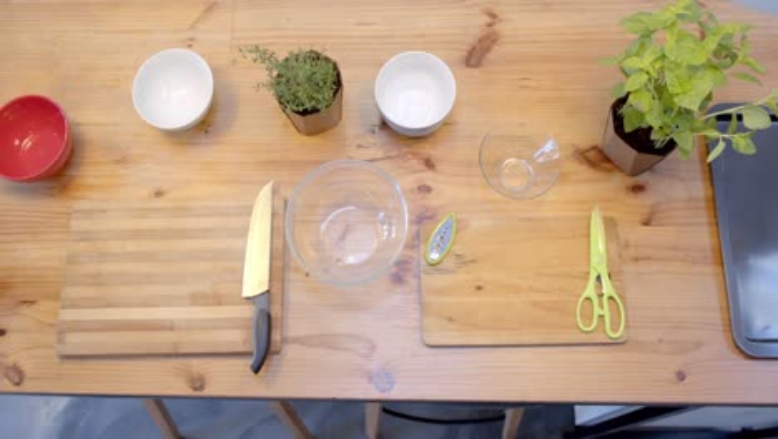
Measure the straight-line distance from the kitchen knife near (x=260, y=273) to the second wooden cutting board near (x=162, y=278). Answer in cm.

17 centimetres

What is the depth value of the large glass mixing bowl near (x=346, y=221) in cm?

140 centimetres

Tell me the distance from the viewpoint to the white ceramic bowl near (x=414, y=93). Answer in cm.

143 centimetres

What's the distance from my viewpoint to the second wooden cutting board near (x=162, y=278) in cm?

134 centimetres

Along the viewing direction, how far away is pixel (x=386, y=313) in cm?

133 centimetres

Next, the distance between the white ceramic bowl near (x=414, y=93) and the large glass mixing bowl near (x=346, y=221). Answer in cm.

26 centimetres

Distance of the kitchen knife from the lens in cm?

132 centimetres

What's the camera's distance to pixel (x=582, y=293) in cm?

131 centimetres

